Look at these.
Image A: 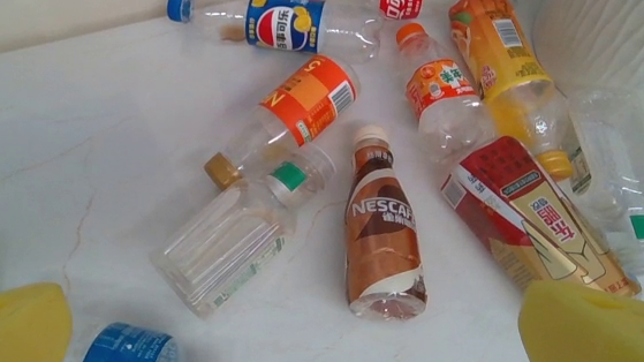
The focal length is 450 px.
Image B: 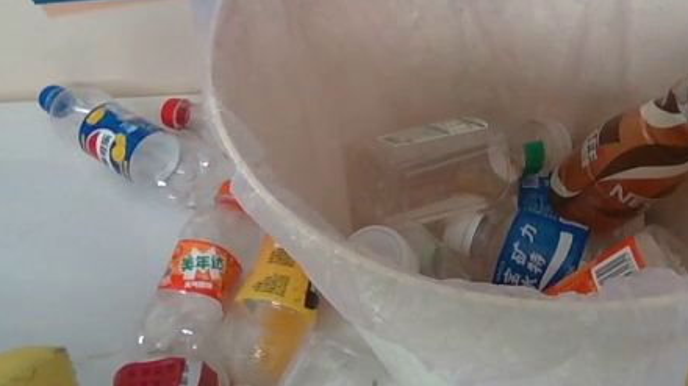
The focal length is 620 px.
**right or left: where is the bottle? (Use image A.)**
left

